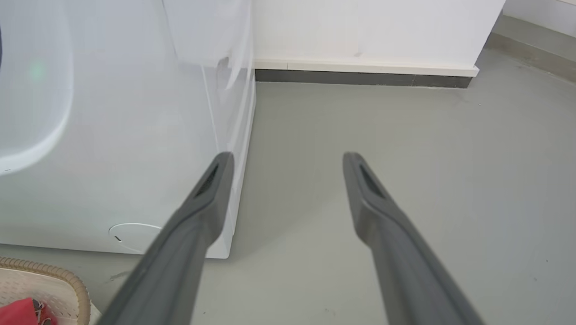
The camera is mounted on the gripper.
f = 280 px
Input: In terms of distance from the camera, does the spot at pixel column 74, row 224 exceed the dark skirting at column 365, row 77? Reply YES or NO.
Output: NO
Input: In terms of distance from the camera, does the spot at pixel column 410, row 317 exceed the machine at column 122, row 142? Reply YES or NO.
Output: NO
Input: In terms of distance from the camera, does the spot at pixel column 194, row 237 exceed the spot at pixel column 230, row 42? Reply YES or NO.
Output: NO
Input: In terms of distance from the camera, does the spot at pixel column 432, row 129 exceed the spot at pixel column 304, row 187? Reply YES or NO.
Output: YES
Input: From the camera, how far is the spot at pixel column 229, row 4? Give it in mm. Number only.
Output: 378
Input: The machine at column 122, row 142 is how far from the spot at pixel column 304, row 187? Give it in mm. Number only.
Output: 406
